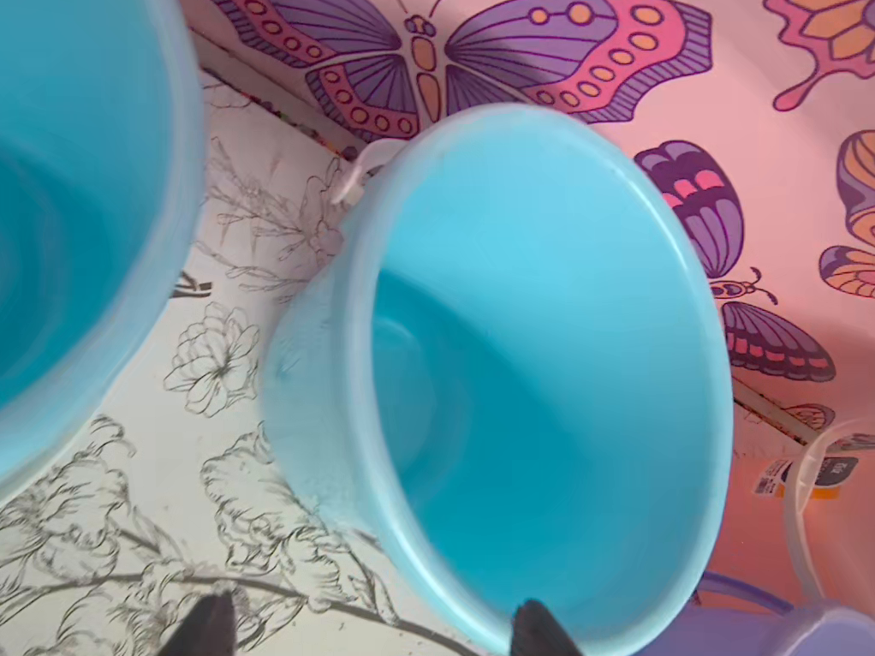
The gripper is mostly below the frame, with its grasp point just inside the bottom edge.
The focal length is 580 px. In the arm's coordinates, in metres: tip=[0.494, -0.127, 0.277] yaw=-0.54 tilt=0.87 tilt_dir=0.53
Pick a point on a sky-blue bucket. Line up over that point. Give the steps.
Sky-blue bucket: pixel (536, 257)
Where the gripper would land: (138, 525)
Gap right in the image ≈ 0.180 m
Gap up in the image ≈ 0.135 m
Image right, in the arm's axes = (cos(yaw), sin(yaw)) = (cos(-0.54), sin(-0.54)) = (0.858, -0.514)
Image up, in the arm's axes = (-sin(yaw), cos(yaw)) = (0.514, 0.858)
Move = gap right · image right + gap up · image up = 0.180 · (0.858, -0.514) + 0.135 · (0.514, 0.858) = (0.224, 0.023) m
Goal = tip + move = (0.494, -0.127) + (0.224, 0.023) = (0.718, -0.104) m
Distance to move = √(0.224² + 0.023²) = 0.225 m
Lined up before the move (within 0.02 m)? 0.225 ≥ 0.02, so no
